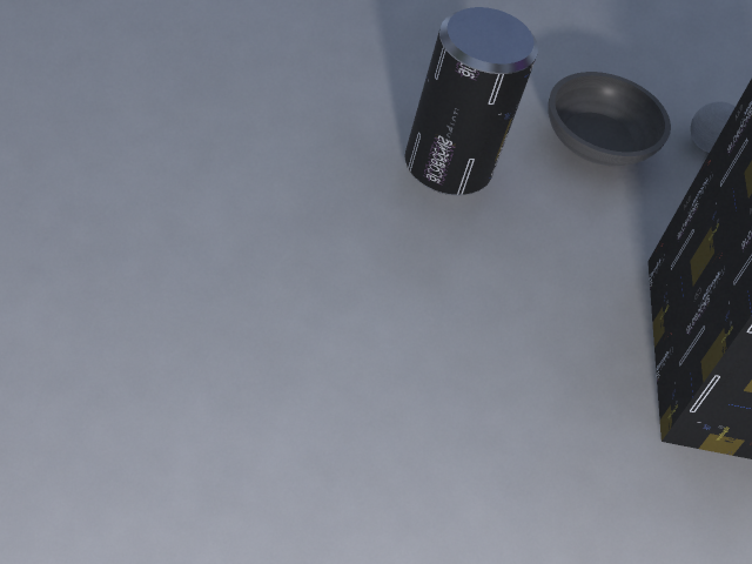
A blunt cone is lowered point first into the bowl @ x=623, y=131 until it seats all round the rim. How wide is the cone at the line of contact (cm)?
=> 8.4 cm
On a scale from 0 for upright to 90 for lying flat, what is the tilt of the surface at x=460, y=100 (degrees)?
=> 0°
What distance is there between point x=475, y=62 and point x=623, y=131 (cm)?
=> 20.6 cm
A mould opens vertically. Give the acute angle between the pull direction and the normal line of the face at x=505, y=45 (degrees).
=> 0°
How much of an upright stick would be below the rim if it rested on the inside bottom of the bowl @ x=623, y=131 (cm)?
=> 2.4 cm
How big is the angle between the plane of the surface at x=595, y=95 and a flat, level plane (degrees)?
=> 53°
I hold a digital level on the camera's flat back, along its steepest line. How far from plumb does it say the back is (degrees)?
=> 49°
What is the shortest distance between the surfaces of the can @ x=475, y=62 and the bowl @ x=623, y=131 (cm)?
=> 4.8 cm
